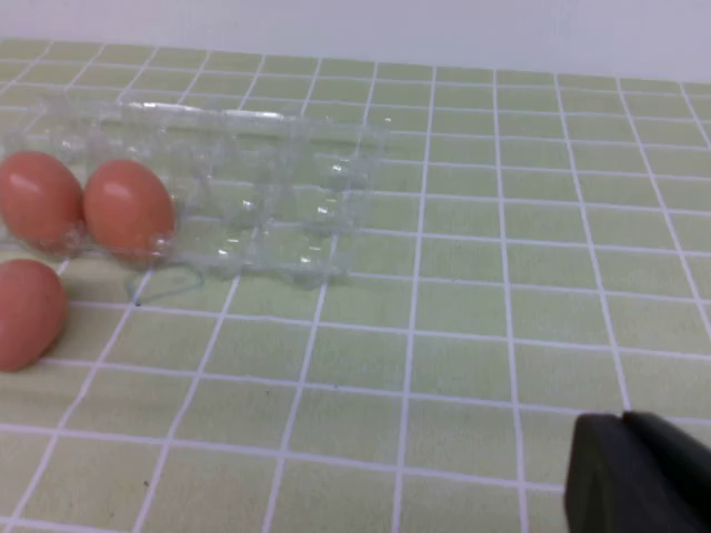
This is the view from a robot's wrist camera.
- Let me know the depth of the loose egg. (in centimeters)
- ~29.3 centimeters.
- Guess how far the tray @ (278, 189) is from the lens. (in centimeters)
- ~43.3 centimeters.
